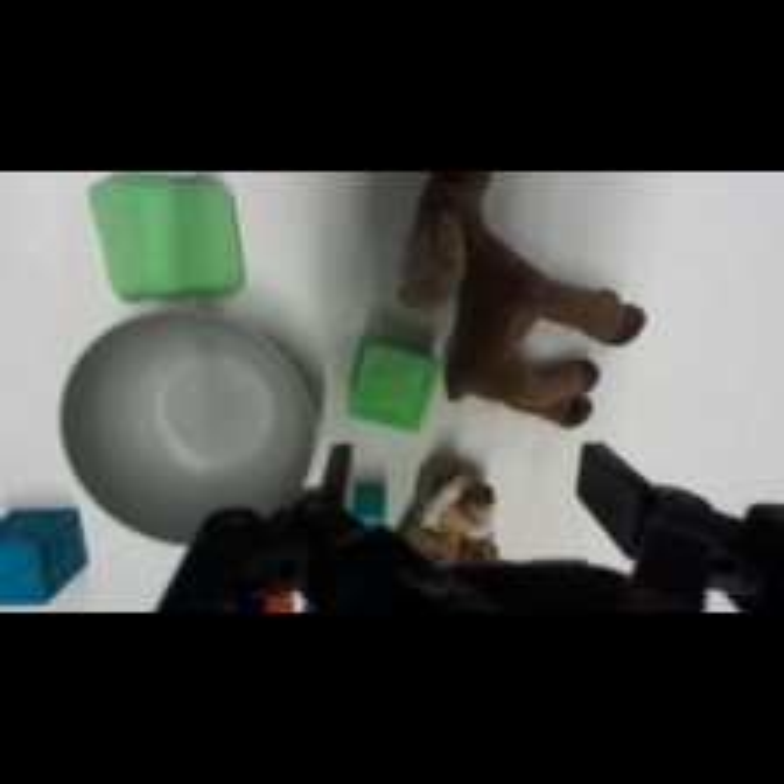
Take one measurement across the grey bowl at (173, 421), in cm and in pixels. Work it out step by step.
Real size ≈ 16.7 cm
Edges: (74, 464), (297, 380)
Apparent size = √((297 - 74)² + (464 - 380)²) = 238 px
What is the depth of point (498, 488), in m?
0.380
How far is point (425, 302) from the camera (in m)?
0.296
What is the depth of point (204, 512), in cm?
33.6
